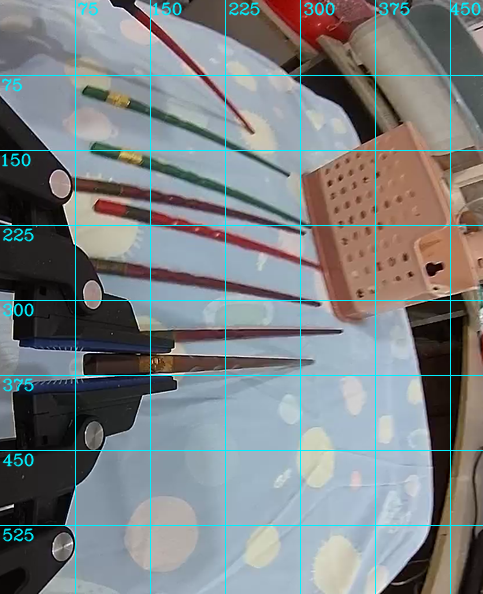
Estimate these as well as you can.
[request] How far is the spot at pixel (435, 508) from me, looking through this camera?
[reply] 19.3 in
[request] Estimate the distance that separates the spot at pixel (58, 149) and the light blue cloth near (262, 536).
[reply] 11.9 in
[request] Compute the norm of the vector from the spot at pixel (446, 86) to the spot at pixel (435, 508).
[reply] 34.8 in
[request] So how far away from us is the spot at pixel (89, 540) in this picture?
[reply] 5.5 in
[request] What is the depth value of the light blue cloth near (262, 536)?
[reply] 8.3 in
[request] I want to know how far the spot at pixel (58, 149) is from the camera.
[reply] 8.1 in
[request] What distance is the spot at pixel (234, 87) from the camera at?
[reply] 15.0 in
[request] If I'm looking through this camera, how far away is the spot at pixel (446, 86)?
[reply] 24.3 in
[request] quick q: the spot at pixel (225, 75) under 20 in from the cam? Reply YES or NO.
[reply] YES
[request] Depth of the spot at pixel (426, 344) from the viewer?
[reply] 39.2 in
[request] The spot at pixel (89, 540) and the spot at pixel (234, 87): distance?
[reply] 17.8 in
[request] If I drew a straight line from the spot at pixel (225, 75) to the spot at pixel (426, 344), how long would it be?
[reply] 37.2 in
